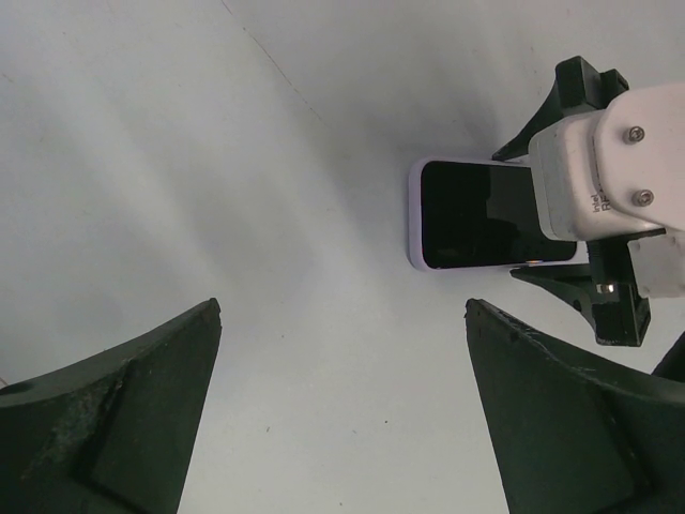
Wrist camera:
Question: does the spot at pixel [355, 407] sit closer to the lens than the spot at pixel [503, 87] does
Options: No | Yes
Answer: Yes

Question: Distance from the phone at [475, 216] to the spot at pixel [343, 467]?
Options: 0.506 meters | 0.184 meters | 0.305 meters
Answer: 0.184 meters

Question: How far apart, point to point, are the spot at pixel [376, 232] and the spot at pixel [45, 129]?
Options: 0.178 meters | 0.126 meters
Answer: 0.178 meters

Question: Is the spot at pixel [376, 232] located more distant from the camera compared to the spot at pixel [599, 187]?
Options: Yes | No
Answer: Yes

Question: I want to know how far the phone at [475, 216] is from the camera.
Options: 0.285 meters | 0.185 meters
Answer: 0.285 meters

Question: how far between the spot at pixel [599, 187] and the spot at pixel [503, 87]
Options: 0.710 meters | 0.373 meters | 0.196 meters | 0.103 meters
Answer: 0.196 meters

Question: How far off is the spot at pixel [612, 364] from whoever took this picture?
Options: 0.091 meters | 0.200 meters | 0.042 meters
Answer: 0.091 meters

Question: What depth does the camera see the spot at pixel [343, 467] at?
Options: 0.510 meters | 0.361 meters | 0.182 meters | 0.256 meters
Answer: 0.256 meters

